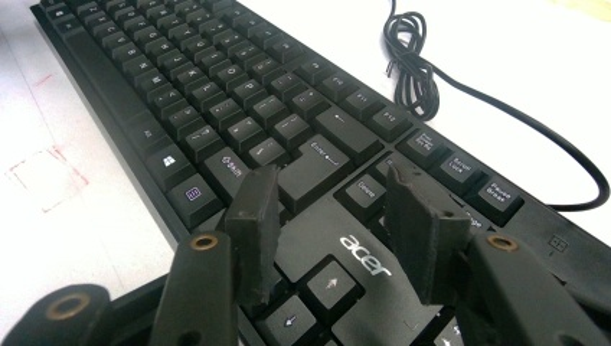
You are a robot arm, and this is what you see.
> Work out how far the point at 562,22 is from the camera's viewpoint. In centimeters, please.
26.4 centimeters
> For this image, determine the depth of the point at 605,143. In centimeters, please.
18.2 centimeters
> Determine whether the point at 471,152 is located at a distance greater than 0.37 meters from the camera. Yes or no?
no
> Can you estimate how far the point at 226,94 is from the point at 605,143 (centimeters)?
22.2 centimeters
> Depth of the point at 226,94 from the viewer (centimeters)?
17.9 centimeters
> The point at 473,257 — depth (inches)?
2.6 inches
